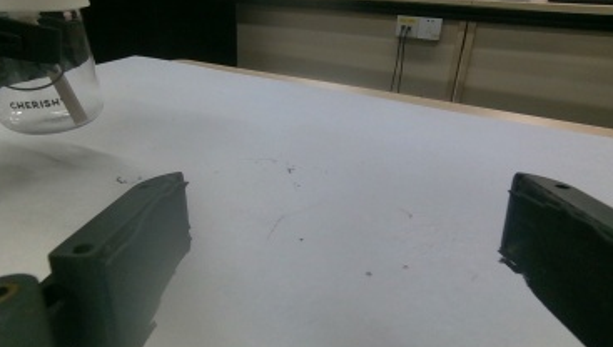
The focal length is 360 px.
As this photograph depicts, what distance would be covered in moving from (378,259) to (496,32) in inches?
54.30

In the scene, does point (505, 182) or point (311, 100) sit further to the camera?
point (311, 100)

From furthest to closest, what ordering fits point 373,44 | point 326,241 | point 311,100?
point 373,44
point 311,100
point 326,241

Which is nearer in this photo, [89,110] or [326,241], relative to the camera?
[326,241]

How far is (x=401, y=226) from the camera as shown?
23.6 centimetres

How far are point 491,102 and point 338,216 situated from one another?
54.18 inches

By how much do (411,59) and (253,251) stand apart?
1410 mm

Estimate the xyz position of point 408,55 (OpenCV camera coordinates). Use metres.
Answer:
(0.412, -0.476, 1.447)

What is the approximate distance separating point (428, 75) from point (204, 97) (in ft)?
3.97

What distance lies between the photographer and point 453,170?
300 mm

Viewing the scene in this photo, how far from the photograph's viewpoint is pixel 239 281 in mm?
194

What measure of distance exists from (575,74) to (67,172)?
1.50 m

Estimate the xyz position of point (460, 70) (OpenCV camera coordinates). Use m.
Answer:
(0.597, -0.399, 1.388)

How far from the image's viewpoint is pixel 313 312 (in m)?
0.18

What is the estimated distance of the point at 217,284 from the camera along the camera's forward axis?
0.630 ft

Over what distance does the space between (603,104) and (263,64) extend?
4.495 ft

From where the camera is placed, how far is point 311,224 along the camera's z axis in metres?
0.24

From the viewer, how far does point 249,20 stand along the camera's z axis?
5.464ft

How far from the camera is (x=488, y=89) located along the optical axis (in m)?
1.38

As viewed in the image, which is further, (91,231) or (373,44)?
(373,44)

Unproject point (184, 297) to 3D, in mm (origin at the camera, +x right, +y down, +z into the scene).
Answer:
(-61, 62, 184)

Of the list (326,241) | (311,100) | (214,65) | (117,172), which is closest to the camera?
(326,241)

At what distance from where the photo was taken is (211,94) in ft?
1.54
